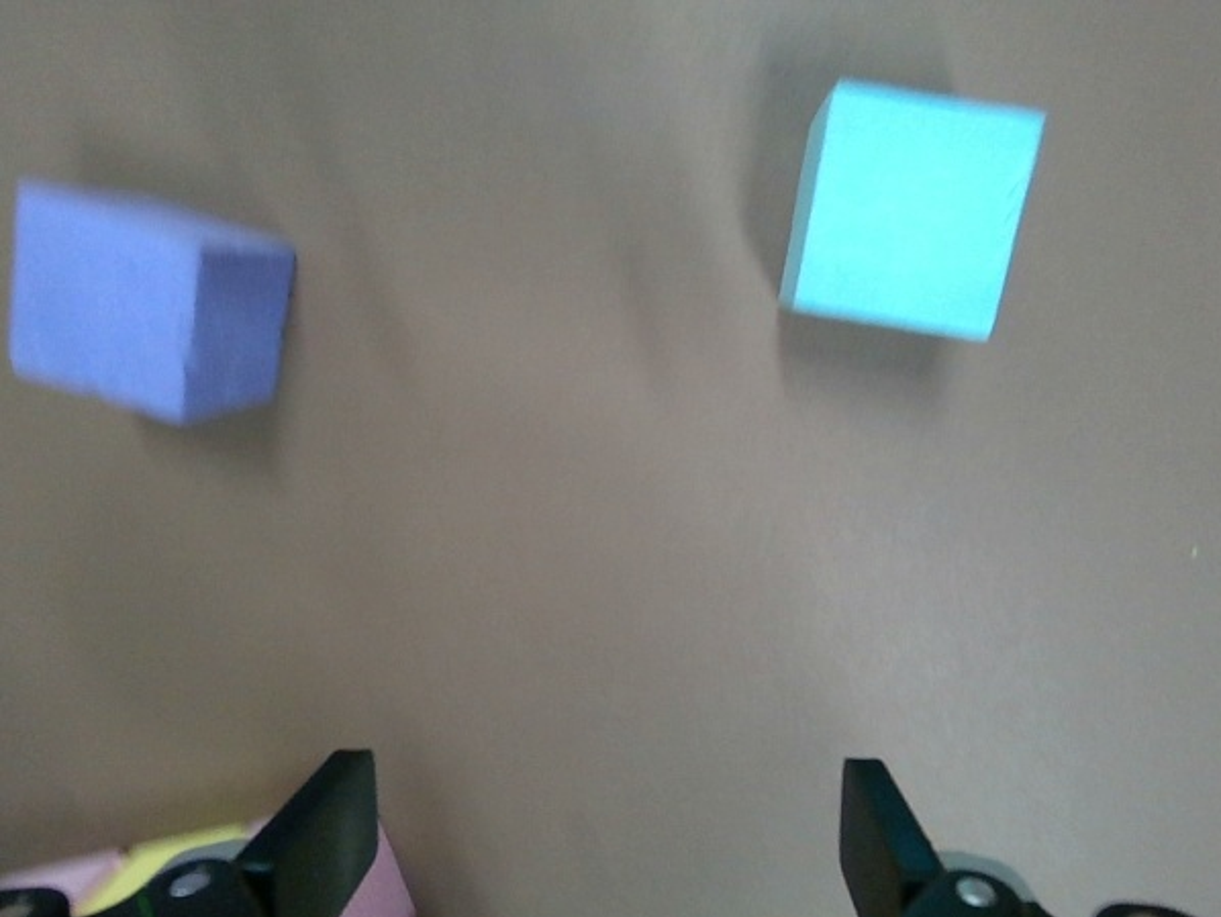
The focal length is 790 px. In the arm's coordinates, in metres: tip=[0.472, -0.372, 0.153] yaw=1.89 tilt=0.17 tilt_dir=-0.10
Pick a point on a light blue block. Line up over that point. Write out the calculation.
Light blue block: at (913, 182)
Going straight down, the gripper lands at: (660, 558)
Gap right in the image ≈ 0.079 m
Gap up in the image ≈ 0.131 m
Image right, in the arm's axes = (cos(yaw), sin(yaw)) = (cos(1.89), sin(1.89)) = (-0.314, 0.949)
Image up, in the arm's axes = (-sin(yaw), cos(yaw)) = (-0.949, -0.314)
Move = gap right × image right + gap up × image up = 0.079 × (-0.314, 0.949) + 0.131 × (-0.949, -0.314) = (-0.149, 0.034) m
Goal = tip + move = (0.472, -0.372) + (-0.149, 0.034) = (0.323, -0.338) m
Length of the move = √((-0.149)² + 0.034²) = 0.153 m
Already lined up (within 0.02 m)? 0.153 ≥ 0.02, so no
